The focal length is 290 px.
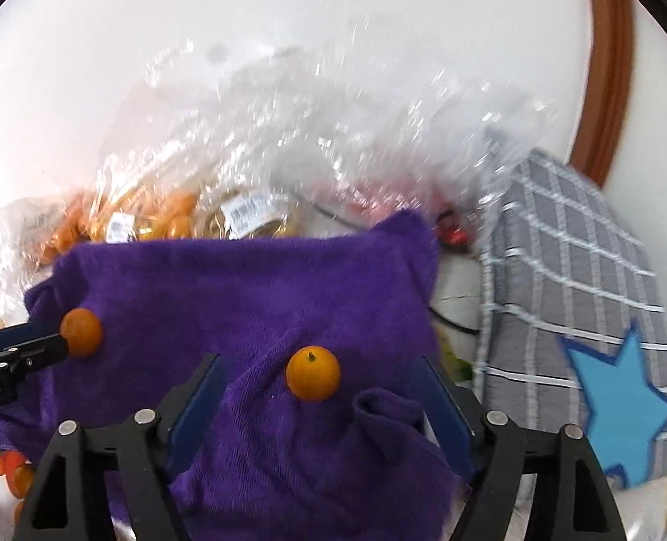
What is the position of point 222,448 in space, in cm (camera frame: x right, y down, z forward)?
(-6.4, 10.4, 13.9)

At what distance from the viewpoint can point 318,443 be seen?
144 millimetres

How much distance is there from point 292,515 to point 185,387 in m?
0.102

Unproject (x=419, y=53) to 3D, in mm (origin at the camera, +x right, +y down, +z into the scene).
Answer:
(62, -153, 158)

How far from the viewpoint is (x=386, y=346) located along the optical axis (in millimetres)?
174

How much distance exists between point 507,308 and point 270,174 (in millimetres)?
221

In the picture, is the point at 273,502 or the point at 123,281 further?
the point at 123,281

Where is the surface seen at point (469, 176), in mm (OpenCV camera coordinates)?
(100, -69, 191)

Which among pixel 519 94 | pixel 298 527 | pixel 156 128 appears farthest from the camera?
pixel 156 128

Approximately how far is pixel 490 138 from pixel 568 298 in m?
0.138

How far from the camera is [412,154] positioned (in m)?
0.205

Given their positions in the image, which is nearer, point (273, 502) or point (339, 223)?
point (273, 502)

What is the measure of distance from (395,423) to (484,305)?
0.105 m

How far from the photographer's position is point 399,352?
0.539 feet

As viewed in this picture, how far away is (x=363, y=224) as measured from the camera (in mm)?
245

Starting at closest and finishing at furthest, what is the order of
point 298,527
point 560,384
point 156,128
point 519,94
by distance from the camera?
1. point 298,527
2. point 560,384
3. point 519,94
4. point 156,128

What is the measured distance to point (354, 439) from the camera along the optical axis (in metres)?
0.141

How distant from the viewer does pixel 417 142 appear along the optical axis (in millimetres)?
195

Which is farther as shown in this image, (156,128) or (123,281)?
(156,128)

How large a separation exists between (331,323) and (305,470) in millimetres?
101

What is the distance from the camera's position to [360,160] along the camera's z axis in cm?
24.4

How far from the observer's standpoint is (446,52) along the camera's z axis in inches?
10.33

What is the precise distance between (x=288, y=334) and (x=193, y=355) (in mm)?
71
